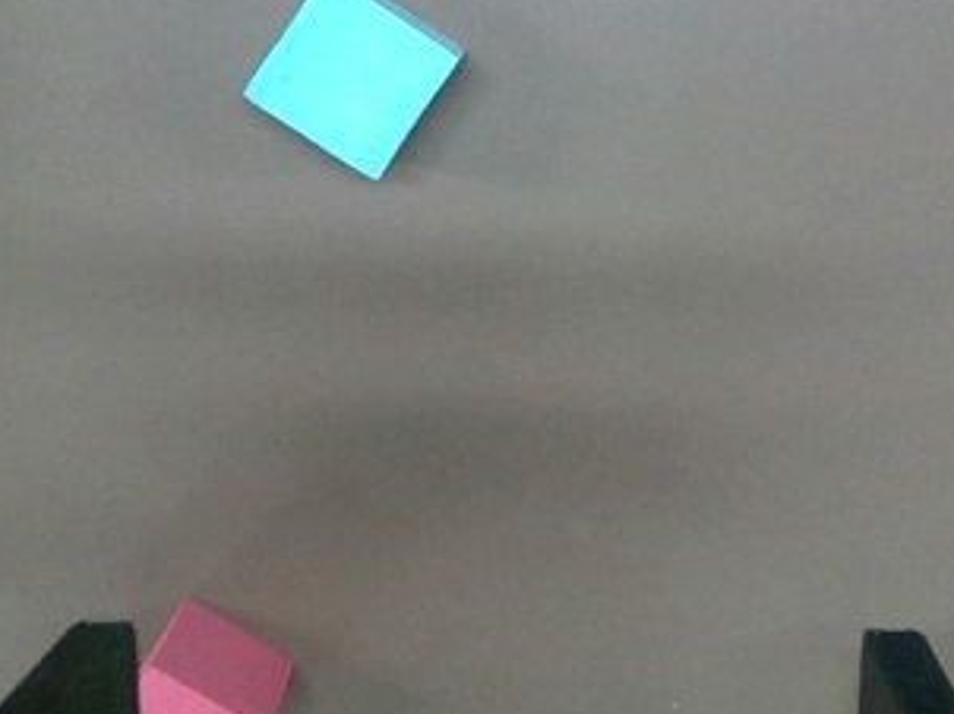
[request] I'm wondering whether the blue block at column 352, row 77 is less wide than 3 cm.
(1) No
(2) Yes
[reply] (1) No
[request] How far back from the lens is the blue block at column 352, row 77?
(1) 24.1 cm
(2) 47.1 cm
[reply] (2) 47.1 cm
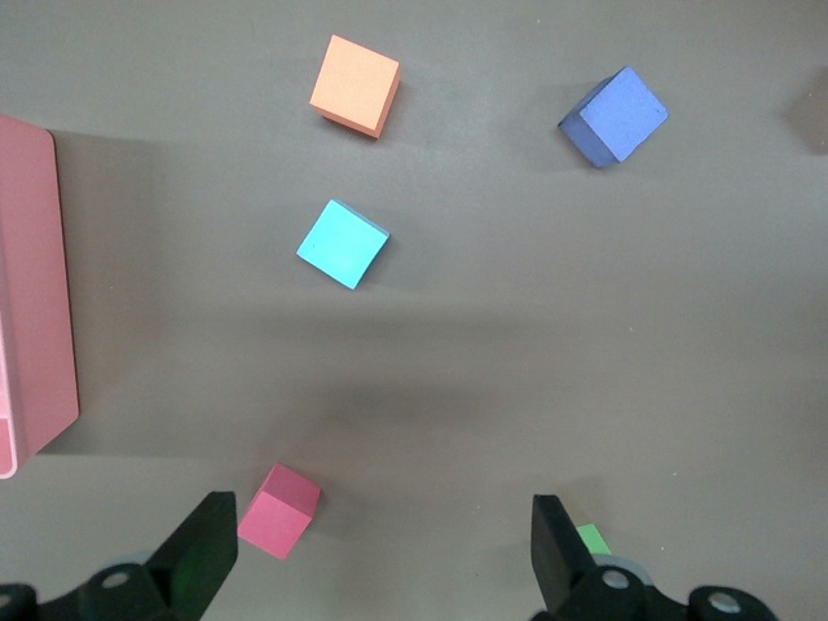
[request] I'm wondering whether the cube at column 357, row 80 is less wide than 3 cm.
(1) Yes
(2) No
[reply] (2) No
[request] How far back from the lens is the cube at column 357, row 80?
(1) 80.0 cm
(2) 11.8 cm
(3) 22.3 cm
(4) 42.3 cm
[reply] (4) 42.3 cm
